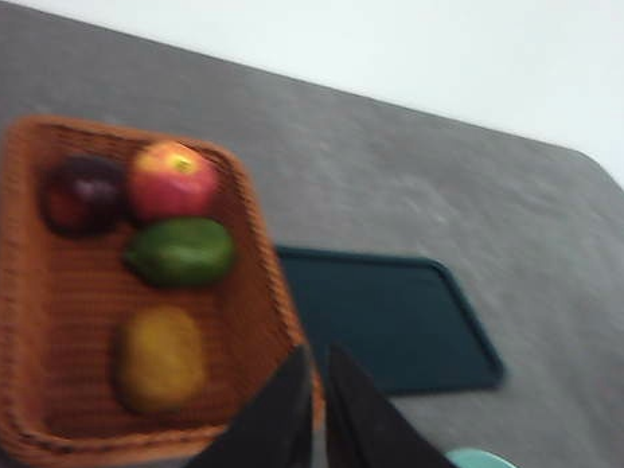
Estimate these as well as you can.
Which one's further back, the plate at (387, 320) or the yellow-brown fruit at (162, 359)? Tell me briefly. Looks like the plate.
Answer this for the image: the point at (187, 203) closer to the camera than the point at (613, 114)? Yes
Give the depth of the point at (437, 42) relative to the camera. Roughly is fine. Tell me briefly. 93 centimeters or so.
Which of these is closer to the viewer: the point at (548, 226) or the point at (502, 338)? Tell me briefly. Should be the point at (502, 338).
